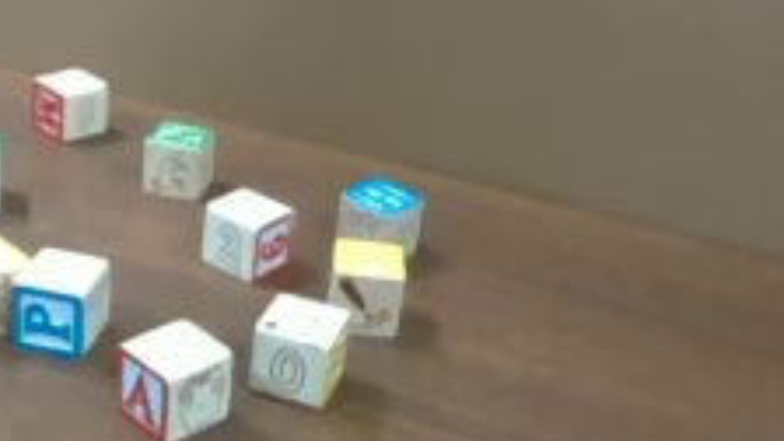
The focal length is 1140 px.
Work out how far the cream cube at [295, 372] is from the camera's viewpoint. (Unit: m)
0.428
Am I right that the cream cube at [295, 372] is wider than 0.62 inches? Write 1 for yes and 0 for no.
1
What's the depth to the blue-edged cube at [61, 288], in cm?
43.5
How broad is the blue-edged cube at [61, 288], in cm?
3.5
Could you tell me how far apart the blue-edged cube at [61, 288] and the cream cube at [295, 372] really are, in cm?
9.5
